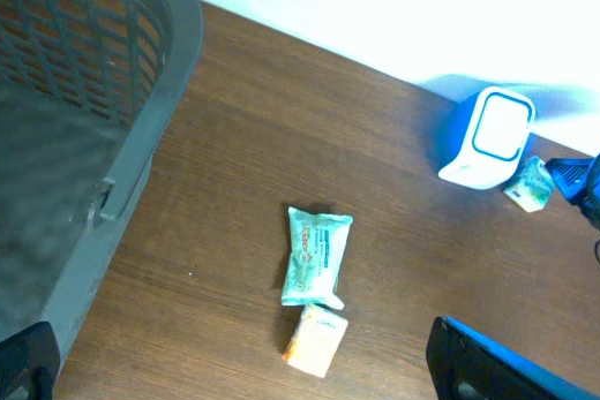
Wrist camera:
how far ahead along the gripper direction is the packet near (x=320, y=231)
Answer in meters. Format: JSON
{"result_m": 0.357}
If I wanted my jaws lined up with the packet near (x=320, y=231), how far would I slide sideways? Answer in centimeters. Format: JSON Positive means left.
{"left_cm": -9.7}
